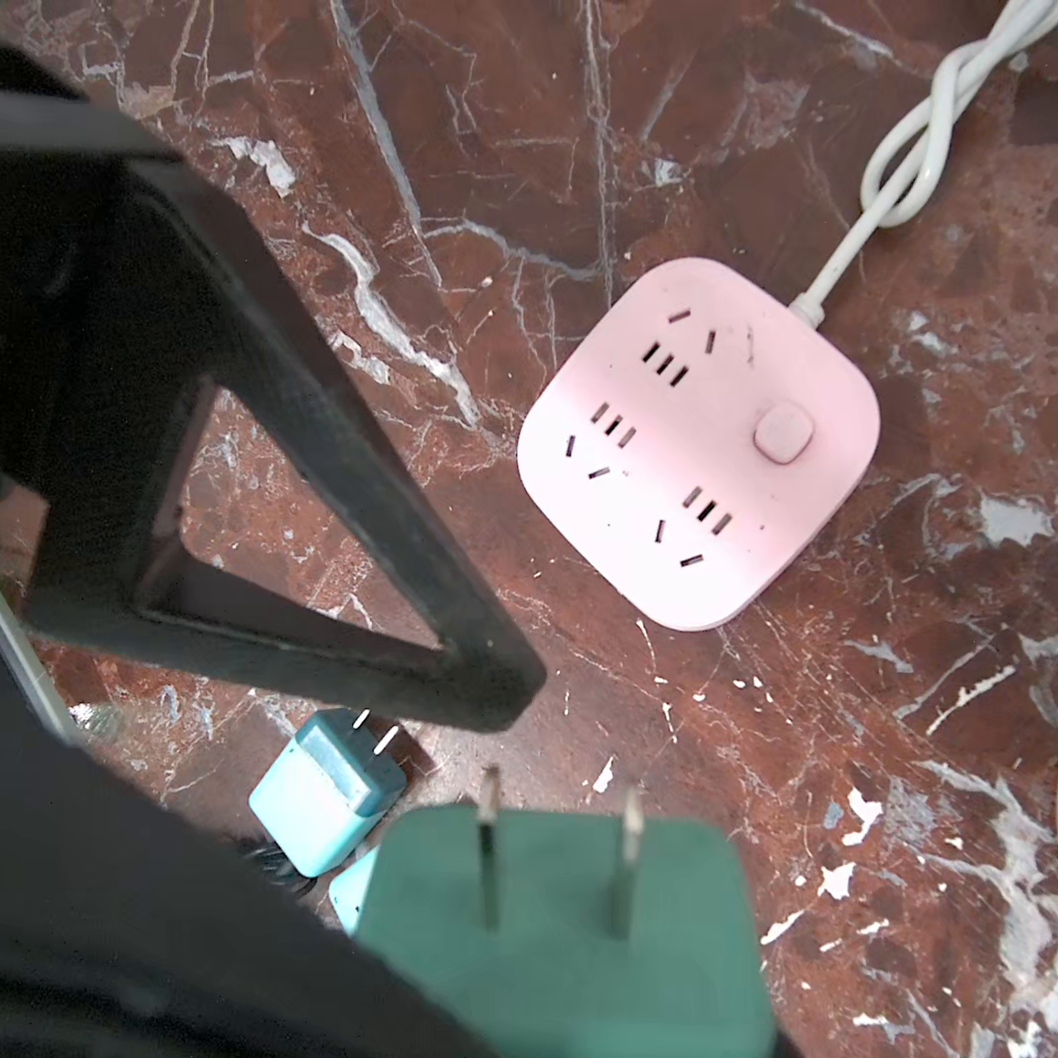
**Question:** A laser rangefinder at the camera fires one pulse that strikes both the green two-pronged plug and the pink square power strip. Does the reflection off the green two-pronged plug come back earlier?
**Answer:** yes

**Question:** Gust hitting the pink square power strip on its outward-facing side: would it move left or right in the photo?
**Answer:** left

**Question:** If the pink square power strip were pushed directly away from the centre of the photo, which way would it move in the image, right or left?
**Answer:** right

